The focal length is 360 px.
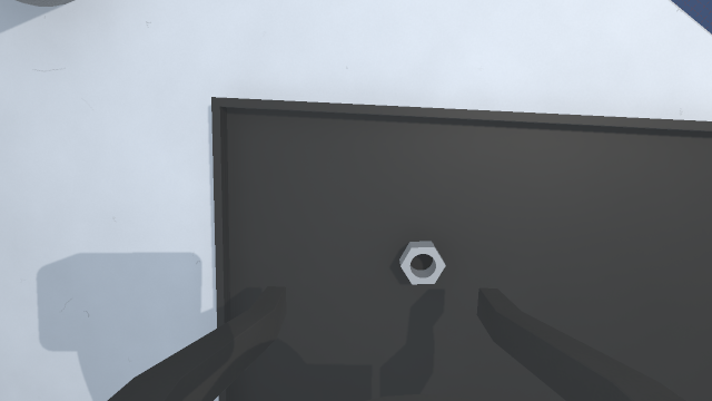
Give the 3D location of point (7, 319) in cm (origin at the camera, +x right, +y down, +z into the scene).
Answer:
(-20.8, 7.1, 21.5)

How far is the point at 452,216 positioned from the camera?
0.184m

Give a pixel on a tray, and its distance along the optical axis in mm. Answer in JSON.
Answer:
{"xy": [495, 219], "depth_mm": 182}

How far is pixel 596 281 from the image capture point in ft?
0.607

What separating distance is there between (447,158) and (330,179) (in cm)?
5.9

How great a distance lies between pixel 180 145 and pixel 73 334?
13.5cm

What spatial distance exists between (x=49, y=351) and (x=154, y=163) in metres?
0.138

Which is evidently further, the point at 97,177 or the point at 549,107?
the point at 97,177

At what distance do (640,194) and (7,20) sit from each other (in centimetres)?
32.7

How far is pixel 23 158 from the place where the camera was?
0.642 ft

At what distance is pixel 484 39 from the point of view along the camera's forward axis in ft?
0.557

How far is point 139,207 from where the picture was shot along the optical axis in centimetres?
19.7

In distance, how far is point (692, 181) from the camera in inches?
6.81

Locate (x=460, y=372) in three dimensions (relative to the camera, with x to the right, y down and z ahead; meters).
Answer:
(0.058, 0.095, 0.200)

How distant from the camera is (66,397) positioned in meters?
0.223

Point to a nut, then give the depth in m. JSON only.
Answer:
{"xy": [426, 273], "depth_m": 0.184}

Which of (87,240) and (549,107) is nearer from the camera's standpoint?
(549,107)

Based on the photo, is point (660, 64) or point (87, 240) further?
point (87, 240)

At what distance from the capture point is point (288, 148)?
182 mm
